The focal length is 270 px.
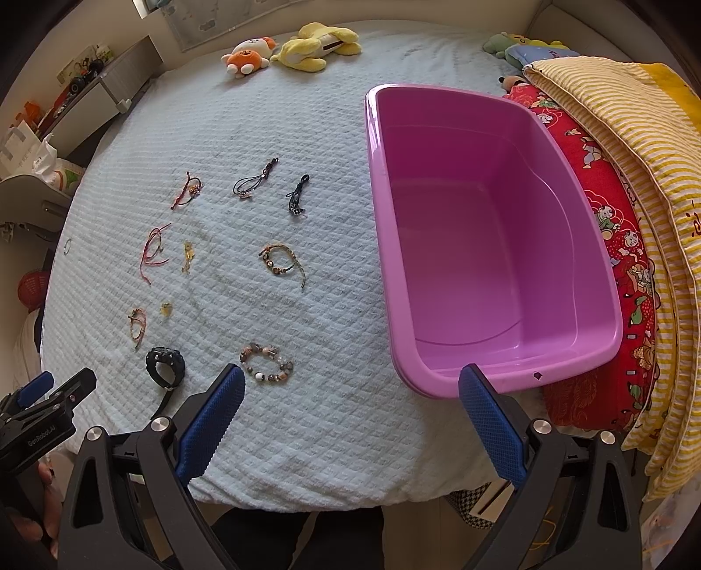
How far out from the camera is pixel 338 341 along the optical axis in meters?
0.363

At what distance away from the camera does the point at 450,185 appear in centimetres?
42.5

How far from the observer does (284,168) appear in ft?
1.475

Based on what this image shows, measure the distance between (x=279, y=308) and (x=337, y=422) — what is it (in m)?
0.180

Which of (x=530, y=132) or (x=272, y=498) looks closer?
(x=530, y=132)

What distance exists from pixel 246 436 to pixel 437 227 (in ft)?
1.421

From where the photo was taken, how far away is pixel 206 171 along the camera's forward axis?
0.464 metres

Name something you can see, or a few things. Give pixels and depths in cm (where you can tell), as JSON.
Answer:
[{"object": "beaded bracelet", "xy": [266, 364]}, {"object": "pink tub", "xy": [482, 246], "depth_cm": 39.5}]

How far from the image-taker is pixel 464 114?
11.42 inches

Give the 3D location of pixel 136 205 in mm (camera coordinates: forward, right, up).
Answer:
(457, -510, 222)

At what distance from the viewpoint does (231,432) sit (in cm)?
33.4

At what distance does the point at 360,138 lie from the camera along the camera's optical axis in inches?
18.33

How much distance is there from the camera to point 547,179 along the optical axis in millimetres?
265

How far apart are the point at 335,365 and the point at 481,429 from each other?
27.9 cm

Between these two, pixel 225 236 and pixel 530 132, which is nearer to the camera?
pixel 530 132

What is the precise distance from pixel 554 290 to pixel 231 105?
806 millimetres

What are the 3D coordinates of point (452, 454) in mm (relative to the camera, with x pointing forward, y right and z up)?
(314, 140, -216)

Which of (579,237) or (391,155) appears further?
(391,155)
